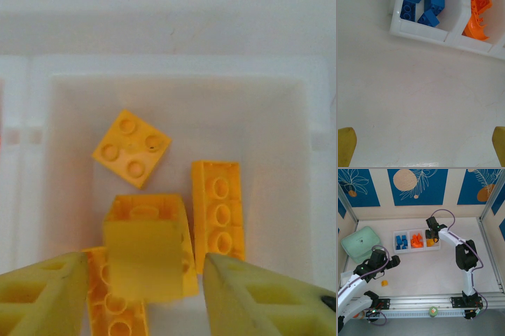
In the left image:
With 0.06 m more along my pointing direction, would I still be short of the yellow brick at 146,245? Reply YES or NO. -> NO.
